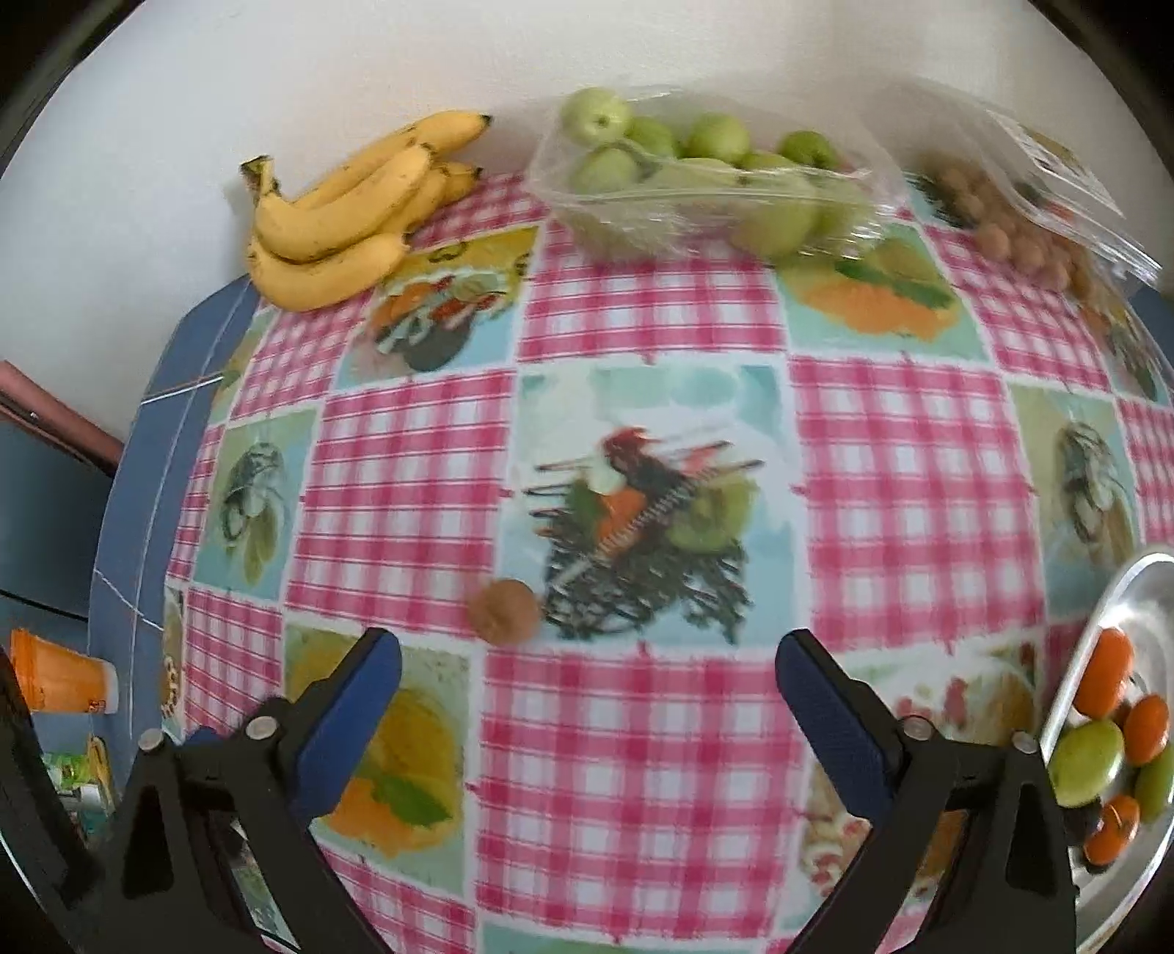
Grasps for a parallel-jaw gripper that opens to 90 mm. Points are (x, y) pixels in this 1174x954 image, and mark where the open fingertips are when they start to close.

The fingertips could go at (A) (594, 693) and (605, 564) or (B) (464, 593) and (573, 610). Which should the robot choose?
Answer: B

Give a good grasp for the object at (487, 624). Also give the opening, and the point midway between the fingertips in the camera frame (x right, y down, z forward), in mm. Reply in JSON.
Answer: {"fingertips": [[503, 674], [525, 553]], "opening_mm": 46, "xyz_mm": [-26, 41, 163]}

